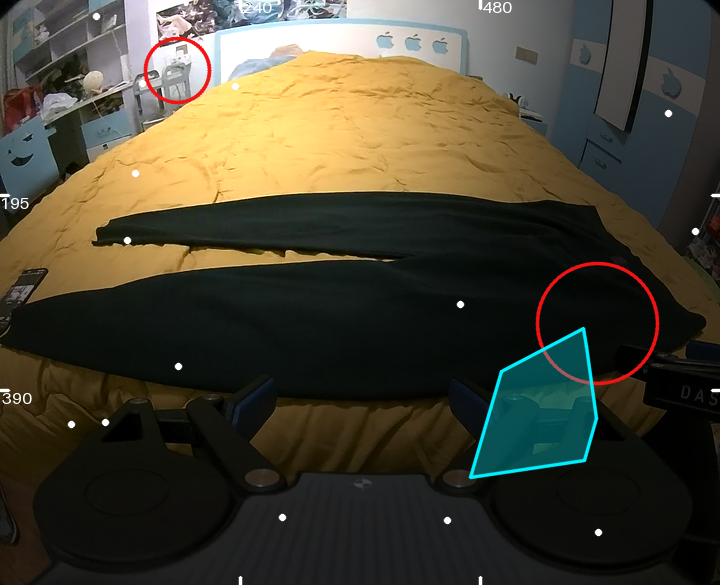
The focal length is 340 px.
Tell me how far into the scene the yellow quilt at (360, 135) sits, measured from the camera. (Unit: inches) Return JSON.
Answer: {"result_in": 32.5}
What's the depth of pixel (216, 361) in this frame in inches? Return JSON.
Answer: {"result_in": 10.3}
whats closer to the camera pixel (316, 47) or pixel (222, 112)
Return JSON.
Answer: {"result": "pixel (222, 112)"}
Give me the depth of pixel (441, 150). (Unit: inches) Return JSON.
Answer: {"result_in": 28.5}
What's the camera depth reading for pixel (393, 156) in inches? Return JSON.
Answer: {"result_in": 27.5}
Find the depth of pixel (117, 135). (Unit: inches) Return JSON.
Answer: {"result_in": 56.2}
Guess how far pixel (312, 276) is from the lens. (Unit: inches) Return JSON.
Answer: {"result_in": 13.5}
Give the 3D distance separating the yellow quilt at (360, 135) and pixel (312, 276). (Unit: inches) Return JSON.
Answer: {"result_in": 25.2}
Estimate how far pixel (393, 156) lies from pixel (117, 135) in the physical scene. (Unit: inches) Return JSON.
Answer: {"result_in": 72.2}
